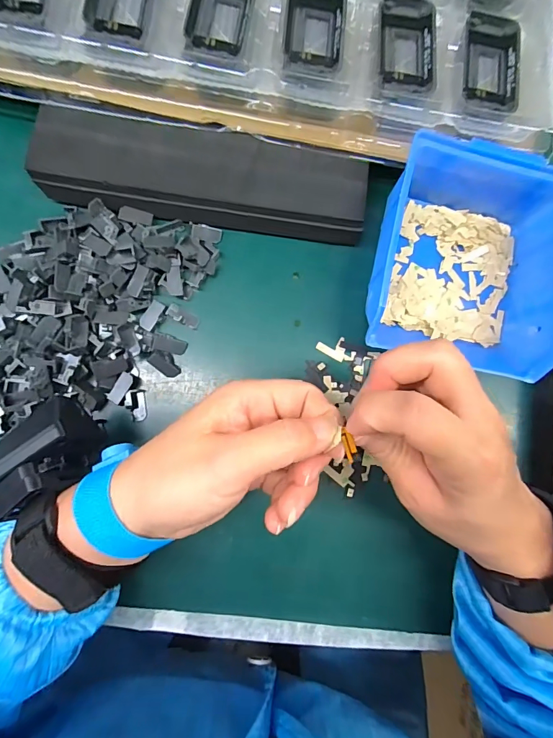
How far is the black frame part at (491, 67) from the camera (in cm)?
25.4
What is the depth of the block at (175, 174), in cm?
26.8
